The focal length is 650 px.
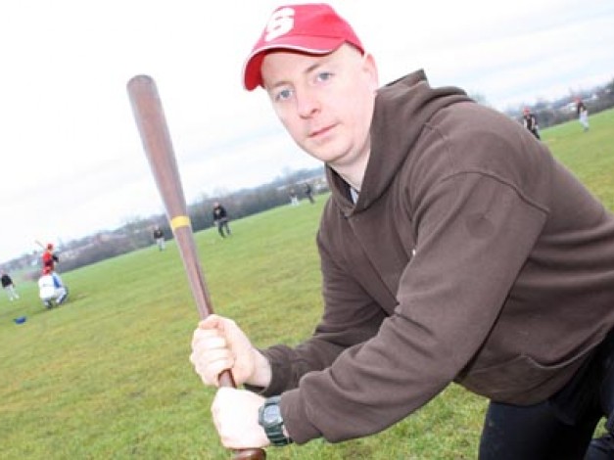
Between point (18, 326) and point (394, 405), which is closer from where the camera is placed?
point (394, 405)

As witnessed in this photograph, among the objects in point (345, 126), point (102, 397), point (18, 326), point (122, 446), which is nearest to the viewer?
point (345, 126)

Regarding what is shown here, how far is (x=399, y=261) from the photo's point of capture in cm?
248

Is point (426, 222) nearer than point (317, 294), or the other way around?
point (426, 222)

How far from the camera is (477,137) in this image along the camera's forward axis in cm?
187

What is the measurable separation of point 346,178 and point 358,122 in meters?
0.28

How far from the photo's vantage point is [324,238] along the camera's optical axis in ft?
9.60

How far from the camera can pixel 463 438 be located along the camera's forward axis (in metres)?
4.65

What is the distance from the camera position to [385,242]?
247 centimetres

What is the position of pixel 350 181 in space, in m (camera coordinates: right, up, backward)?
(0.16, 0.18, -2.46)

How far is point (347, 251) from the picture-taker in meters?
2.76

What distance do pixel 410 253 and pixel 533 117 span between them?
1331 inches

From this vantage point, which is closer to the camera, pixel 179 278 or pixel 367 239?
pixel 367 239

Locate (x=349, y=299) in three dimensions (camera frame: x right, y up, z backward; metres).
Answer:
(0.20, -0.32, -3.01)

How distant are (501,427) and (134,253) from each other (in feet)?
258

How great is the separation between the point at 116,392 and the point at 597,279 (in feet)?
28.6

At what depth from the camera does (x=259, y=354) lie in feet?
8.48

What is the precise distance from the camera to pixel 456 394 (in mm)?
5525

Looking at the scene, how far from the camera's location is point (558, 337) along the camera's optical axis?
7.50 feet

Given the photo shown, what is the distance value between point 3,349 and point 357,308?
18.5 meters

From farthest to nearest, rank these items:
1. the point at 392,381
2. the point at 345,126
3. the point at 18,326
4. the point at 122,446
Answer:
the point at 18,326 > the point at 122,446 > the point at 345,126 > the point at 392,381

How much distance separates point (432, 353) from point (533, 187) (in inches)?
23.9

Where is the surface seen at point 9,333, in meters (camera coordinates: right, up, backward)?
(-10.55, -3.66, -23.20)
